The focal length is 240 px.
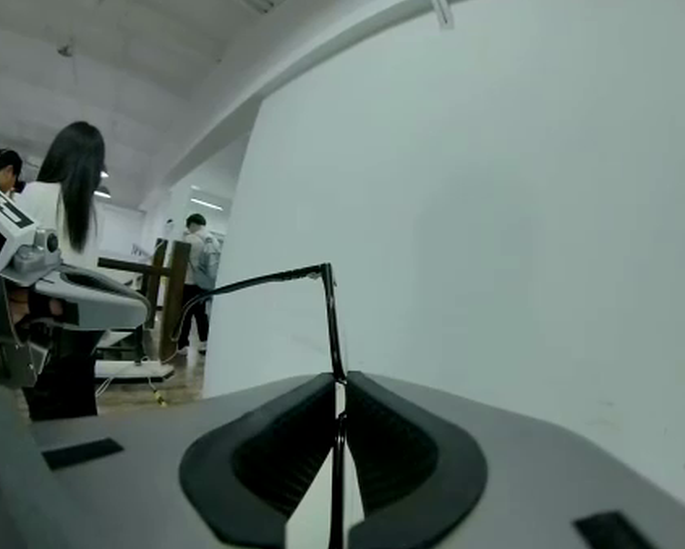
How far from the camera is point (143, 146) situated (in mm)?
4009

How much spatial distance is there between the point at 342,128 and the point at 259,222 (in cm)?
48.1

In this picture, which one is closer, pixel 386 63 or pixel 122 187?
pixel 386 63

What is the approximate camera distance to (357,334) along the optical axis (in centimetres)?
57.3

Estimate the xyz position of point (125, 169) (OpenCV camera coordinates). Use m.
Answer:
(-4.808, -2.233, 4.026)

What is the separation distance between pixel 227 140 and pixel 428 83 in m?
1.794

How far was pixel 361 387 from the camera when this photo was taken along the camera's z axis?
9.5 centimetres

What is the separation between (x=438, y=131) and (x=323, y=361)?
638 mm

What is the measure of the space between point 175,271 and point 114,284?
2158 mm

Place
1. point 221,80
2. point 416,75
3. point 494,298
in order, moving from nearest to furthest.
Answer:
1. point 494,298
2. point 416,75
3. point 221,80

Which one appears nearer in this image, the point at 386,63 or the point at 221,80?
the point at 386,63

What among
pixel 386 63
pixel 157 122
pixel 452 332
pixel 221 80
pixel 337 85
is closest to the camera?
pixel 452 332

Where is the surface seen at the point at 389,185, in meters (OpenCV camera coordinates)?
(0.115, -0.216, 0.563)

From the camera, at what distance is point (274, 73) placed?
98.9 centimetres

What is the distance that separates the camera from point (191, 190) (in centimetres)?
370.9

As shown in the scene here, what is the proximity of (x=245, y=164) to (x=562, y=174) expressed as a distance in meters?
1.262

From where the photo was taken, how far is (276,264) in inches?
32.28

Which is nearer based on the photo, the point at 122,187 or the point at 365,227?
the point at 365,227

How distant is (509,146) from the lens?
39.0cm

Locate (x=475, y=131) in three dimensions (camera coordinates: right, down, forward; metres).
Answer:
(0.287, -0.301, 0.435)

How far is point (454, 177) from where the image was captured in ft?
1.517

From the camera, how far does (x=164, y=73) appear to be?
2412 mm

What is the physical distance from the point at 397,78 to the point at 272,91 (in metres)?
0.858
